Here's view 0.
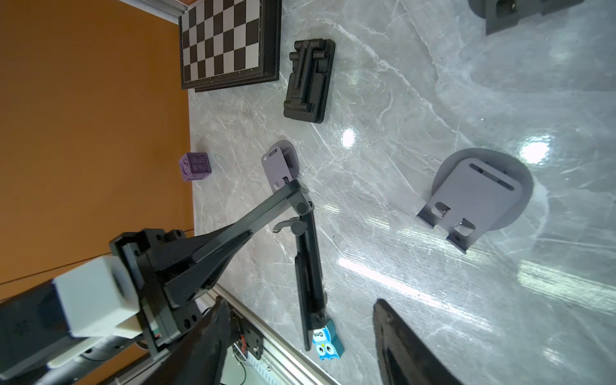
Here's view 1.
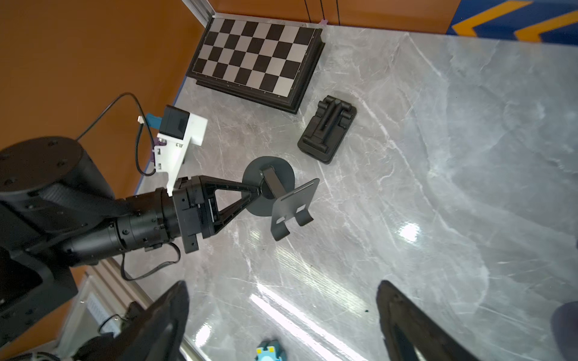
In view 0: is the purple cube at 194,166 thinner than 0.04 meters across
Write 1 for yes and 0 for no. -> 0
